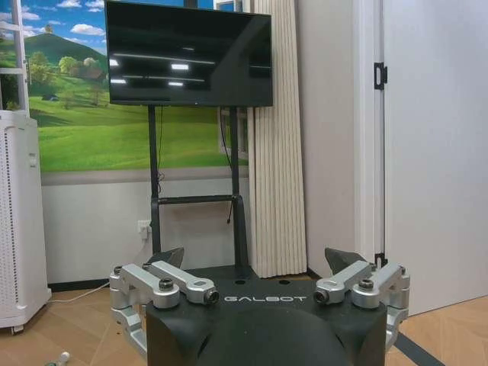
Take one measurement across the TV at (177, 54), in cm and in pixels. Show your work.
Actual size ≈ 94.5 cm
Opposite edges: (108, 53), (271, 57)
Size in pixels = √((271 − 108)² + (57 − 53)²) = 163 px
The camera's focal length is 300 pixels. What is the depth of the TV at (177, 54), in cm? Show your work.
Depth = focal length × actual size / size in pixels = 300 × 94.5 / 163 = 173.9 cm
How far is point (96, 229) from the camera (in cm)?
191.0
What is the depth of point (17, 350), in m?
1.29
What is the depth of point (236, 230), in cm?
197.2
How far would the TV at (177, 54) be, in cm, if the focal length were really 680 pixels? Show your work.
Depth = focal length × actual size / size in pixels = 680 × 94.5 / 163 = 394.2 cm
